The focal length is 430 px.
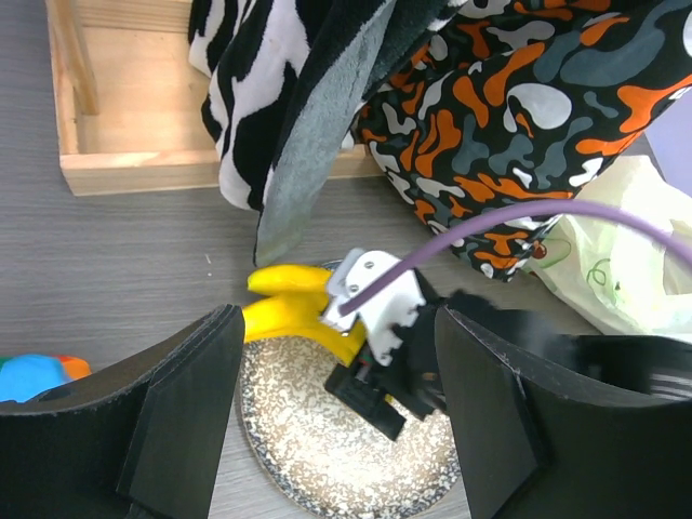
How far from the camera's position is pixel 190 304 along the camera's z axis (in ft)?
1.424

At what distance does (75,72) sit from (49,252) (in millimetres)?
174

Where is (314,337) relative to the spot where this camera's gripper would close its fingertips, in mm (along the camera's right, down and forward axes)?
(-29, 56, 268)

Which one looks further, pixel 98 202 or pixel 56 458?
pixel 98 202

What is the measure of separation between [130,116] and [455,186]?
1.211 feet

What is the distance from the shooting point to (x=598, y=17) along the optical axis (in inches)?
11.47

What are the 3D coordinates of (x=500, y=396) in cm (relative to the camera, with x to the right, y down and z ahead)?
(3.2, 2.8, 8.8)

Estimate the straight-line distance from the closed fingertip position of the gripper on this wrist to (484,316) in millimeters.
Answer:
99

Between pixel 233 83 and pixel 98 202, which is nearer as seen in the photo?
pixel 233 83

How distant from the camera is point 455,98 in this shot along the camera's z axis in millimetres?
381

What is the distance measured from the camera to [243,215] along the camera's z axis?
48.8 centimetres

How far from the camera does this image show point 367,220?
54.5 cm

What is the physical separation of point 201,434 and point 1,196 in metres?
0.438

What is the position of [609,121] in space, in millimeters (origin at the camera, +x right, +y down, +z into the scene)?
(178, -95, 284)

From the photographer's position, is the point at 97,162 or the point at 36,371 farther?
the point at 97,162

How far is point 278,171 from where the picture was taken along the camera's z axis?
0.256 meters

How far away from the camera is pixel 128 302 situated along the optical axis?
1.358ft

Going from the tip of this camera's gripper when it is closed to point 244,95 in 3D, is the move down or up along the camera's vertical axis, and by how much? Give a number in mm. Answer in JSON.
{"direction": "up", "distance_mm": 143}

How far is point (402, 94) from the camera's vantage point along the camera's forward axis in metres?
0.450

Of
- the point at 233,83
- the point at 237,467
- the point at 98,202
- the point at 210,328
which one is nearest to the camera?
the point at 210,328

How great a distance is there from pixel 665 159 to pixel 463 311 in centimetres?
91.1

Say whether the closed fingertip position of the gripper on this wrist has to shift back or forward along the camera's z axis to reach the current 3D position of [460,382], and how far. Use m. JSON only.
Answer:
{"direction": "back", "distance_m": 0.032}

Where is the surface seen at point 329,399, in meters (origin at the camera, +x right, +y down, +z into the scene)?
(-0.018, 0.142, 0.439)

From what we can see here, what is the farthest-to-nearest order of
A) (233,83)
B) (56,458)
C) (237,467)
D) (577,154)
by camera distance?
(237,467), (233,83), (577,154), (56,458)

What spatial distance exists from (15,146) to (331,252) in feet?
1.137

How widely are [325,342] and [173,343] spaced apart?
1.044ft

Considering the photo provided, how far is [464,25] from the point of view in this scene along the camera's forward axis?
39.3 cm
